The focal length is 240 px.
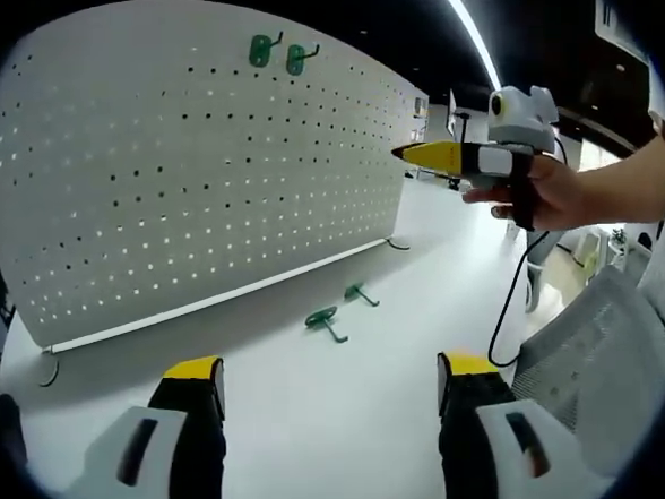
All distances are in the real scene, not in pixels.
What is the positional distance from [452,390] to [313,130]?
1.051 ft

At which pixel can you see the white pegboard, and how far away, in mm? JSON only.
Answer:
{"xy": [189, 174], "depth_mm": 208}

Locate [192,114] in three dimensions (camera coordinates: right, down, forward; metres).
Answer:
(-0.140, -0.135, 0.182)

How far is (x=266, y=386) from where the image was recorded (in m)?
0.195

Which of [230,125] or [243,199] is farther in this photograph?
[243,199]

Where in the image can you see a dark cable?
(507,301)

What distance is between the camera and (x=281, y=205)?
311mm

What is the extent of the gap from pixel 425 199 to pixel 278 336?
1.090 meters

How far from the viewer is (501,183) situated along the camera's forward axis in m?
0.190

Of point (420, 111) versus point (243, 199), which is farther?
point (420, 111)

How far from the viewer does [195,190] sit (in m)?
0.220

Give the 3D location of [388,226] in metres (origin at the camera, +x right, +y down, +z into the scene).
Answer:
(0.130, -0.052, 0.546)

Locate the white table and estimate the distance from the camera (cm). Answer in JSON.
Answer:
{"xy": [303, 423], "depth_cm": 16.5}

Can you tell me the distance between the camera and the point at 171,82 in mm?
148

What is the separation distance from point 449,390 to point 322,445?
0.452ft

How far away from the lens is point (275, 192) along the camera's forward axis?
297 mm

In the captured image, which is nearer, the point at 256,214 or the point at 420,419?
the point at 420,419

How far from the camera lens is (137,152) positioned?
0.513ft

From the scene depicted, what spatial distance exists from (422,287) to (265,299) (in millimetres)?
256

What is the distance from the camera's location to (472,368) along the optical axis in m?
0.084
